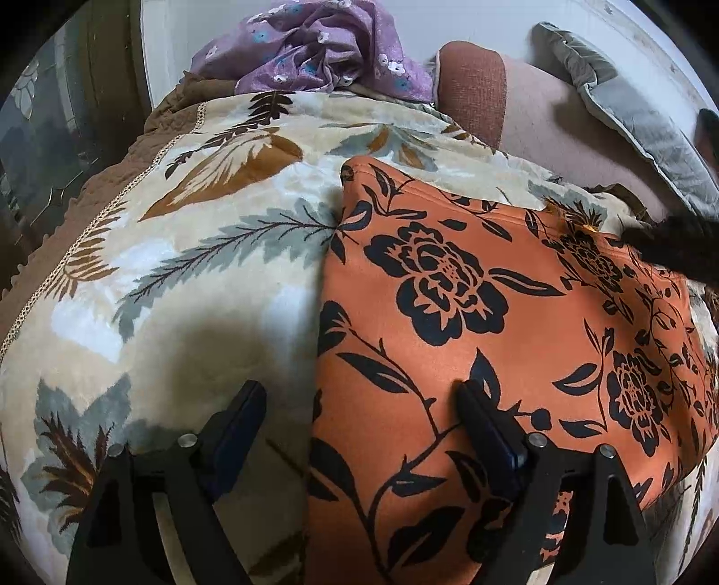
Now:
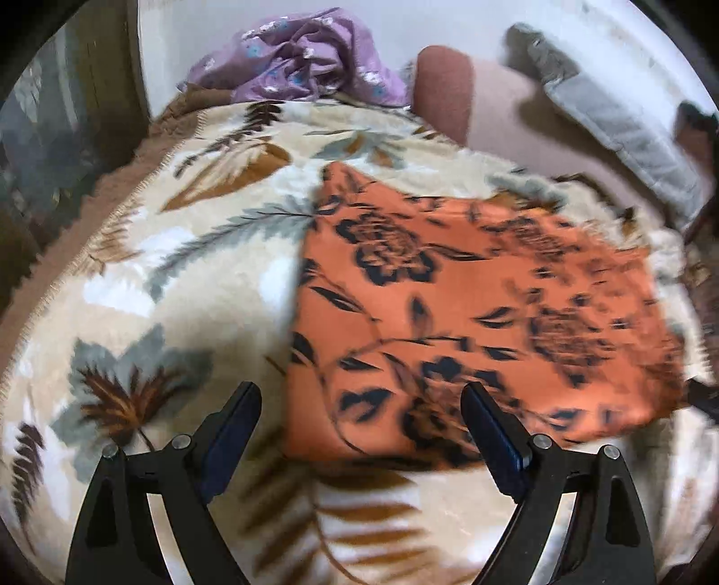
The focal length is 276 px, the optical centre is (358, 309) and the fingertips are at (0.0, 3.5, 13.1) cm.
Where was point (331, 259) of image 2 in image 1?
[364, 303]
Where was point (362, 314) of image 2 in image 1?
[414, 394]
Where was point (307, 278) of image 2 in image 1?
[331, 336]
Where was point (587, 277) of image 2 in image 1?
[644, 310]
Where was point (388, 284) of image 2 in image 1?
[446, 341]
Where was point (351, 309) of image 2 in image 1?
[398, 389]
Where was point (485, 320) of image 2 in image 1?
[562, 384]
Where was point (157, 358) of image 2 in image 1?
[123, 428]
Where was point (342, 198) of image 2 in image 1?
[372, 205]
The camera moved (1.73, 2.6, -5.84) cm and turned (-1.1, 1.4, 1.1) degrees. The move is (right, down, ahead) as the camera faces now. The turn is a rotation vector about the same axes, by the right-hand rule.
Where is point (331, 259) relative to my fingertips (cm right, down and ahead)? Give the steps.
Match in image 1: (364, 303)
Lens distortion: small
Corrected for the turn = (364, 303) rotated by (1.1, -1.4, -1.1) degrees = (357, 298)
Disparity in y = 298 - 259 = 39 px
Pixels from centre = 298 - 309 = -11 px
Depth = (focal length · move down - pixels from centre · move ahead) / disparity = (276 · 2.6 - (-11) · (-5.84)) / 39 = (717.6 - 64.24) / 39 = 653.36 / 39 = 16.8 cm
Right of the camera = (x - centre x) · depth / focal length = (331 - 358) · 16.8 / 276 = -1.6 cm
Down from the camera = (y - centre y) · depth / focal length = (259 - 309) · 16.8 / 276 = -3.0 cm
From the fingertips = (right, down, depth) - fingertips = (-1.6, -3.0, 16.8) - (0.0, 3.5, 13.1) = (-1.6, -6.5, 3.7) cm
Between the fingers? no
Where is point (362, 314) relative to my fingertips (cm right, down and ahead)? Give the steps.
Match in image 1: (414, 394)
Lens distortion: small
Corrected for the turn = (414, 394) rotated by (1.1, -1.4, -1.1) degrees = (408, 387)
Disparity in y = 387 - 314 = 73 px
Pixels from centre = 387 - 309 = 78 px
Depth = (focal length · move down - pixels from centre · move ahead) / disparity = (276 · 2.6 - 78 · (-5.84)) / 73 = (717.6 - (-455.52)) / 73 = 1173.12 / 73 = 16.1 cm
Right of the camera = (x - centre x) · depth / focal length = (362 - 358) · 16.1 / 276 = 0.2 cm
Down from the camera = (y - centre y) · depth / focal length = (314 - 309) · 16.1 / 276 = 0.3 cm
From the fingertips = (right, down, depth) - fingertips = (0.2, 0.3, 16.1) - (0.0, 3.5, 13.1) = (0.2, -3.2, 3.0) cm
Between the fingers? no
